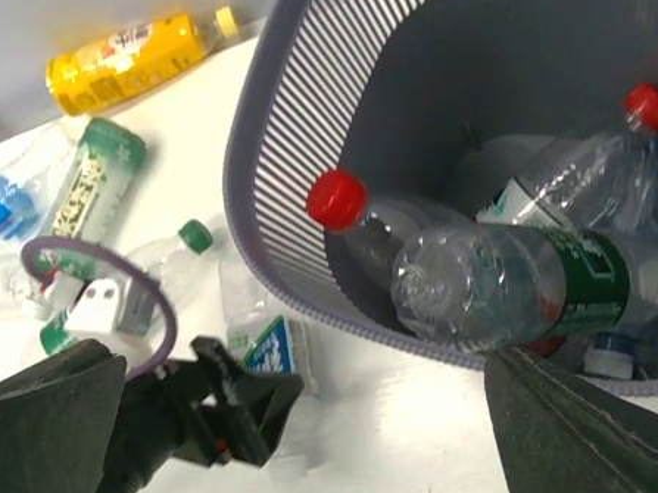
Q1. Estimate the distance from the camera to the spot at (262, 158). [inches] Digits only.
A1. 12.3

Q2. Quick one: how much further out is the spot at (383, 292) than the spot at (74, 424)? [inches] Digits only.
A2. 10.1

Q3. Please determine whether the spot at (16, 144) is closer to the camera than the spot at (268, 190). Return a boolean.
A3. False

Q4. Can you measure the spot at (16, 144) to the spot at (74, 424)? [inches] Digits only.
A4. 30.0

